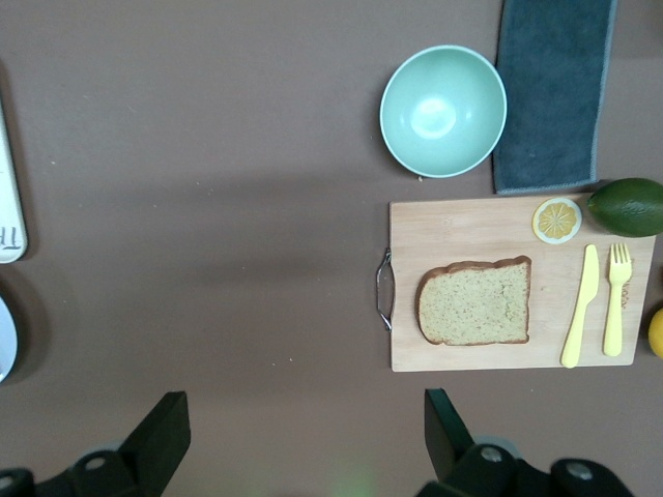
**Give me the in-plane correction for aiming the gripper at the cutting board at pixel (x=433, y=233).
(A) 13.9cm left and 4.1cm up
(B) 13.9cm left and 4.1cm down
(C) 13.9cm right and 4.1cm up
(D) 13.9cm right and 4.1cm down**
C

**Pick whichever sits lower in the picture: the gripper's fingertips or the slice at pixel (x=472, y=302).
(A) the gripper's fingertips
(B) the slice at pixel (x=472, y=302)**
A

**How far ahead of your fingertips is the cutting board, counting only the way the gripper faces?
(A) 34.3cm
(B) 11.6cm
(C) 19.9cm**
A

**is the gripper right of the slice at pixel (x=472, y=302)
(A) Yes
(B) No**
B

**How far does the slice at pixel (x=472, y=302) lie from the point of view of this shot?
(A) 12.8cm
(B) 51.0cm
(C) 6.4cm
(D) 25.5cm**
B

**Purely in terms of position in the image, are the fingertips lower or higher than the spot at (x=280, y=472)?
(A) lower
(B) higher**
B

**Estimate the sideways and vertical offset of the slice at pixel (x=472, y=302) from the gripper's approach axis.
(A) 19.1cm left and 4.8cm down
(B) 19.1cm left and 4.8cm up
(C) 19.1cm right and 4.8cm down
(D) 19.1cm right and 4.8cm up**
C

